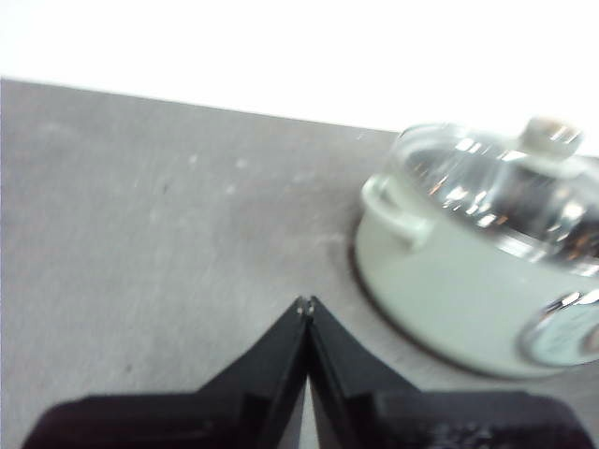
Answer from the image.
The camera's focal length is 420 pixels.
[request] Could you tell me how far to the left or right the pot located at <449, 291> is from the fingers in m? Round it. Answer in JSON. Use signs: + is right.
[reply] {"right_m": 0.11}
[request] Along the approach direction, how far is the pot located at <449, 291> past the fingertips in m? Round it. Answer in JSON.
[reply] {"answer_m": 0.18}
